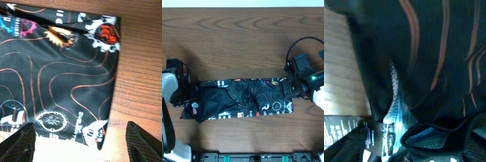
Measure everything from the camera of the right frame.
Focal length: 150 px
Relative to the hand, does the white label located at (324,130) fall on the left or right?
Looks like left.

